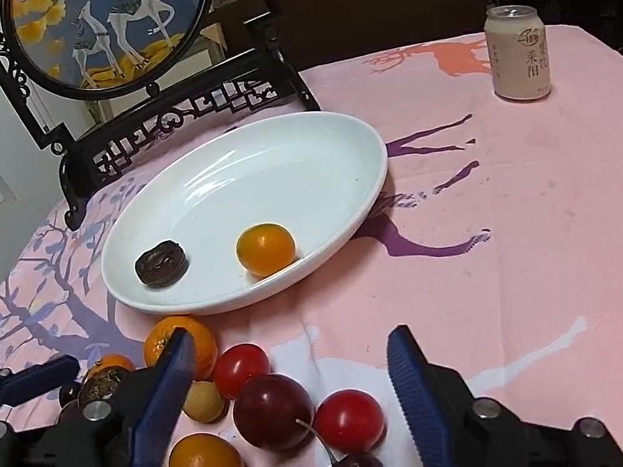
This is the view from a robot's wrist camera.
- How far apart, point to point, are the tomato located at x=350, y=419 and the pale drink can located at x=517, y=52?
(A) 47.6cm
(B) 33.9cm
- B
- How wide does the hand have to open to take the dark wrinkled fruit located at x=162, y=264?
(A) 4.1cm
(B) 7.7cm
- A
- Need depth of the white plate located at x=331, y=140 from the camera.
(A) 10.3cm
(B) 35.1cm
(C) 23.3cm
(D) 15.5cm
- B
